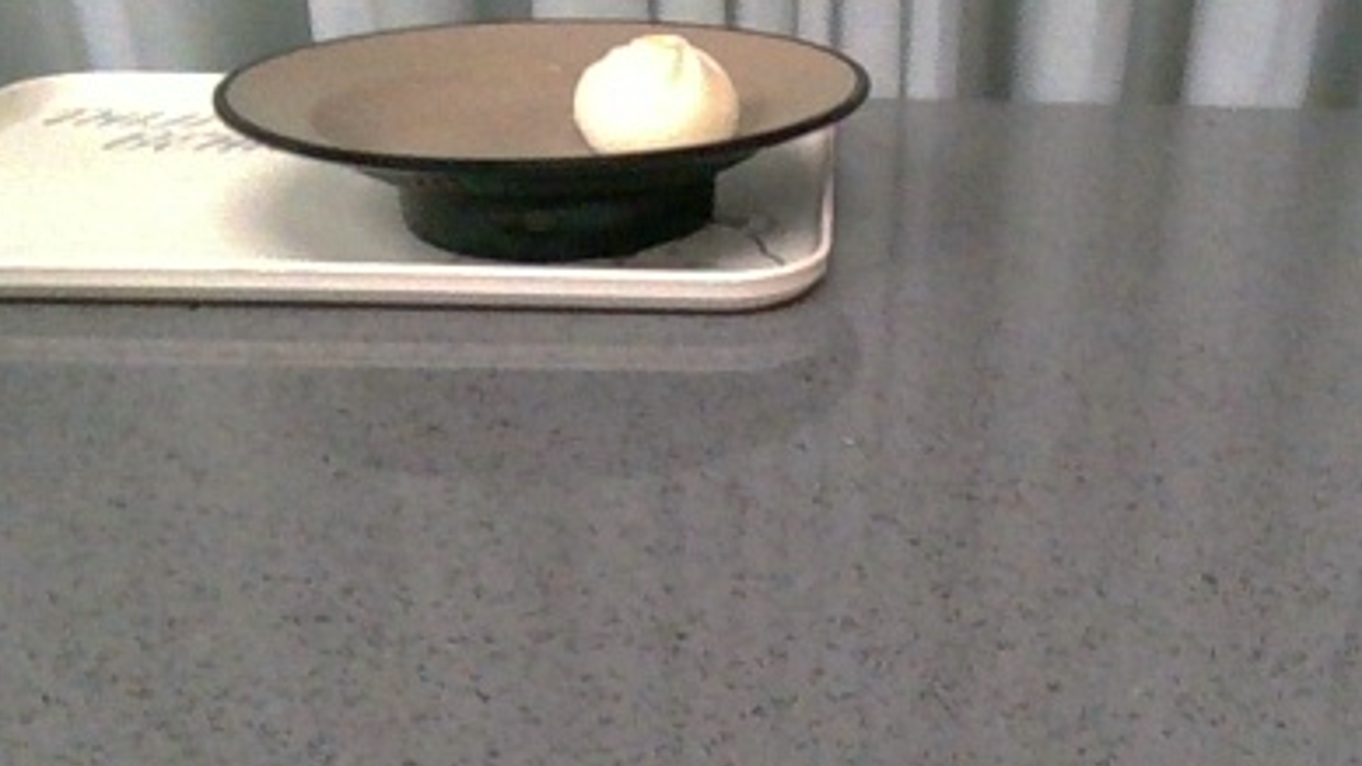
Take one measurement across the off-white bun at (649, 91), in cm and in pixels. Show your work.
True span ≈ 5.3 cm
Opposite edges: (577, 100), (730, 83)
Apparent span = √((730 − 577)² + (100 − 83)²) = 154 px
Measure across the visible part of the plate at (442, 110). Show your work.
True span ≈ 15.7 cm
Opposite edges: (260, 141), (782, 141)
Apparent span = 782 − 260 = 522 px
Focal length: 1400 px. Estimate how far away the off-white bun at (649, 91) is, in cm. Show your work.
Depth = focal length × true span / apparent span = 1400 × 5.3 / 154 = 48.2 cm
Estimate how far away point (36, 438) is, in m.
0.36
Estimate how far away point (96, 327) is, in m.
0.42
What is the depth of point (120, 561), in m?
0.30
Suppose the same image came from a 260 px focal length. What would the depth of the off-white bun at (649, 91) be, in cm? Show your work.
Depth = focal length × true span / apparent span = 260 × 5.3 / 154 = 8.9 cm
